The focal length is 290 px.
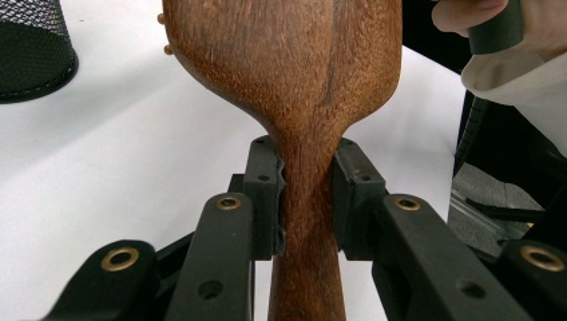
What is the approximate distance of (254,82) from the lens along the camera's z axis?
0.077m

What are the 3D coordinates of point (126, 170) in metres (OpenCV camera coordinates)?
(-0.099, 0.006, 0.181)

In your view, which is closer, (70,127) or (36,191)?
(36,191)

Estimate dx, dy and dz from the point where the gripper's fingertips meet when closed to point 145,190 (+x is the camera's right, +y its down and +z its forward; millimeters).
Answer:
(-94, 11, 63)

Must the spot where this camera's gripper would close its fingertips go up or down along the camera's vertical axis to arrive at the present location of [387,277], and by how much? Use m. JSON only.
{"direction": "down", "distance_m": 0.020}

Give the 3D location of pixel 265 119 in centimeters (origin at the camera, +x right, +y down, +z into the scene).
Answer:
(-0.5, -1.2, 8.2)

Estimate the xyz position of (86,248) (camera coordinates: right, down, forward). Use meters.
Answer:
(-0.102, 0.045, 0.149)

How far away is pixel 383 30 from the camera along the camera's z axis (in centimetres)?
8.1

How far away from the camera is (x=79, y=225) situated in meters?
0.154

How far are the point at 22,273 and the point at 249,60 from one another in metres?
0.150

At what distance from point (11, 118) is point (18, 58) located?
0.037 metres

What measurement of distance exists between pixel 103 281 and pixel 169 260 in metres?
0.015

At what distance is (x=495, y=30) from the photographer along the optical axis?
6.07 inches

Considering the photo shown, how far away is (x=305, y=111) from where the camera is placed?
7.9cm

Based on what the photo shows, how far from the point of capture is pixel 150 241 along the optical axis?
0.159 metres

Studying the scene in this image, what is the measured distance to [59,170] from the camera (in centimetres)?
16.9

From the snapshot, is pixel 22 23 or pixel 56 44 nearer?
pixel 22 23

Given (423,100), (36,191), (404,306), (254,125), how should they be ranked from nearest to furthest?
(404,306) → (36,191) → (254,125) → (423,100)

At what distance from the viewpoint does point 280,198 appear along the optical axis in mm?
87

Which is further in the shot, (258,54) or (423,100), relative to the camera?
(423,100)

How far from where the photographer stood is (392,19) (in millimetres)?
82

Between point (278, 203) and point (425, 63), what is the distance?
0.410 metres

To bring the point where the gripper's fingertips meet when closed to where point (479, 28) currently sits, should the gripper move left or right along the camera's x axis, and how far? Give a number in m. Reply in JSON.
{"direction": "right", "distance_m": 0.098}

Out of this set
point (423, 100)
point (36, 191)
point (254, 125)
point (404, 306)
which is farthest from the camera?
point (423, 100)

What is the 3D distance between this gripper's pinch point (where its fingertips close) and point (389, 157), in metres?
0.172

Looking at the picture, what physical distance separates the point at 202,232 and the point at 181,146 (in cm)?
15.5

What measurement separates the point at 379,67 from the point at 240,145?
5.93 inches
